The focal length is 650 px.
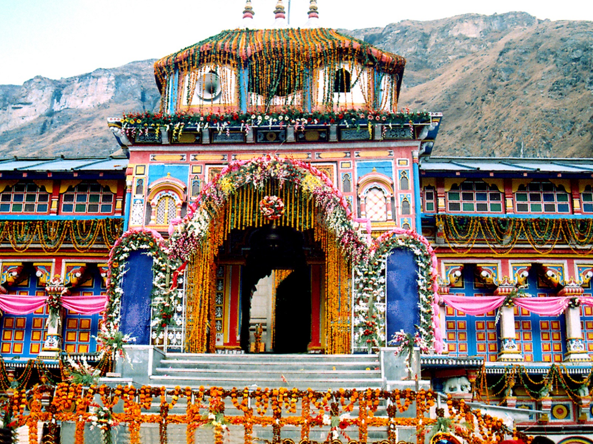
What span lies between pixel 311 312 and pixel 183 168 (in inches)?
248

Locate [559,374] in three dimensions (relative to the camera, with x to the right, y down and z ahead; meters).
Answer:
(8.06, 4.70, 19.88)

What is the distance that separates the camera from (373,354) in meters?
17.5

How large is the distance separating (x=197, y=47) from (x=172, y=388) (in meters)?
11.9

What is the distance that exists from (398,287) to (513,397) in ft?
19.1

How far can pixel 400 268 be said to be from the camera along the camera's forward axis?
59.2 ft

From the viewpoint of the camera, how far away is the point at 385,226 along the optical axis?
1937cm

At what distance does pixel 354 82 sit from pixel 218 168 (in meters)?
5.42

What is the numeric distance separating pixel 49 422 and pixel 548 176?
16694 mm

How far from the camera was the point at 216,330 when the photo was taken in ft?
68.9

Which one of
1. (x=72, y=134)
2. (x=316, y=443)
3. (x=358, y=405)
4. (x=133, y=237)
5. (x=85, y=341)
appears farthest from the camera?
(x=72, y=134)

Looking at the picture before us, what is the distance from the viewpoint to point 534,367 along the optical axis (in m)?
19.9

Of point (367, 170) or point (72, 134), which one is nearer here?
point (367, 170)

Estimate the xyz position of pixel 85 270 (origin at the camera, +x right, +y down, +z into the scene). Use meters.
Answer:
(-7.17, 1.65, 21.92)

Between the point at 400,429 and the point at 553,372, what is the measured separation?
27.8ft

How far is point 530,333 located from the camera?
70.5ft

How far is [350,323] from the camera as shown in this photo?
18499 mm

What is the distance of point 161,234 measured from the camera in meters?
19.6

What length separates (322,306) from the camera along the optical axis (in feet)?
69.9

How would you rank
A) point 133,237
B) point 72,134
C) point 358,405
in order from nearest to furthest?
point 358,405 < point 133,237 < point 72,134

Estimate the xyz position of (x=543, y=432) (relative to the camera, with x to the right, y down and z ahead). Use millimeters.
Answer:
(7721, 6568, 20239)

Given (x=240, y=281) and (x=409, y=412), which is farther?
(x=240, y=281)

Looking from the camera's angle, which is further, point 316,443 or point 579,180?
point 579,180
